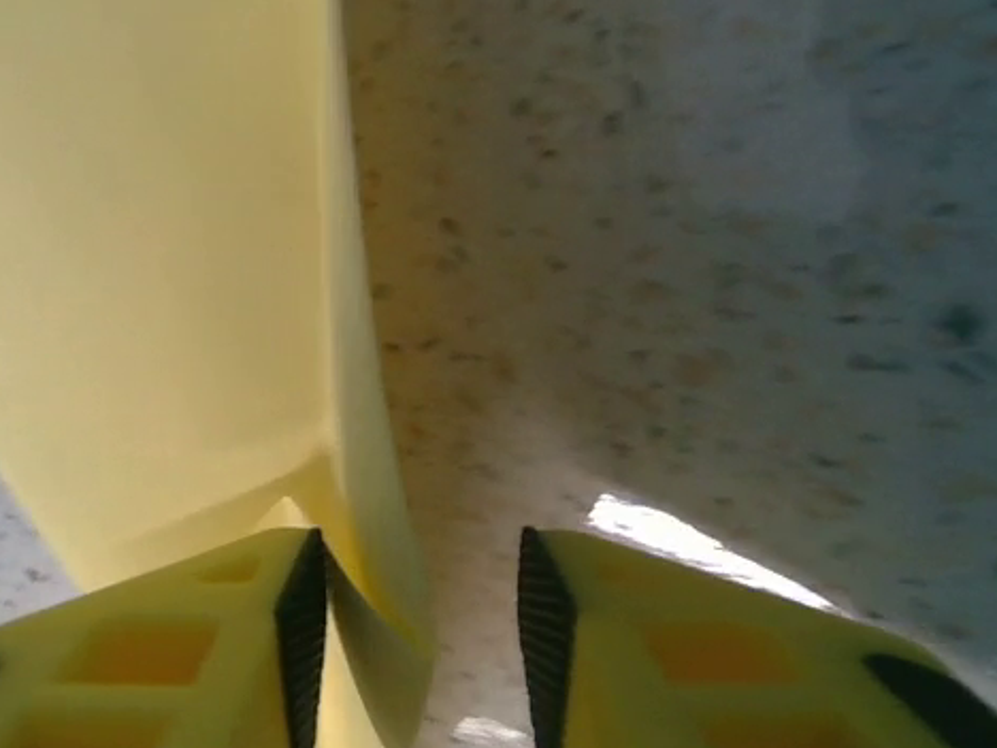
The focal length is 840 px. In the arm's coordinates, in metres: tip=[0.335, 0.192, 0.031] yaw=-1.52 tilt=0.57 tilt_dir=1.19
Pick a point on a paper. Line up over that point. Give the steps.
Paper: pixel (88, 124)
Where the gripper would land: (507, 482)
Error right in the picture: about -0.075 m
Error up in the picture: about 0.047 m
Picture right, in the arm's axes = (cos(yaw), sin(yaw)) = (cos(-1.52), sin(-1.52)) = (0.051, -0.999)
Picture up, in the arm's axes = (-sin(yaw), cos(yaw)) = (0.999, 0.051)
Move = error right * picture right + error up * picture up = -0.075 * (0.051, -0.999) + 0.047 * (0.999, 0.051) = (0.043, 0.077) m
New position = tip + move = (0.335, 0.192) + (0.043, 0.077) = (0.378, 0.269) m
Length of the move = sqrt(0.043^2 + 0.077^2) = 0.088 m
Already lined up (within 0.02 m)? 0.088 >= 0.02, so no
